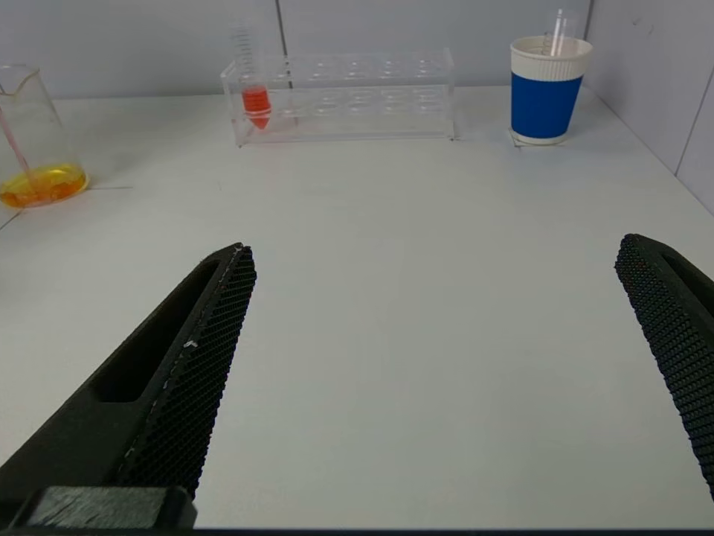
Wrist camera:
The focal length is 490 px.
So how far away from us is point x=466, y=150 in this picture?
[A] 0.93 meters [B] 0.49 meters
[B]

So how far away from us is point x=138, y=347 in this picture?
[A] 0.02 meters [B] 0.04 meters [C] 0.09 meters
[C]

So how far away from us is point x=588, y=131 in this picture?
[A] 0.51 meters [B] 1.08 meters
[A]

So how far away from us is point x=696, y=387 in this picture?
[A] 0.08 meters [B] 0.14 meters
[A]

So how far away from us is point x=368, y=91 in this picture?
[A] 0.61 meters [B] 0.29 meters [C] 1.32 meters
[A]

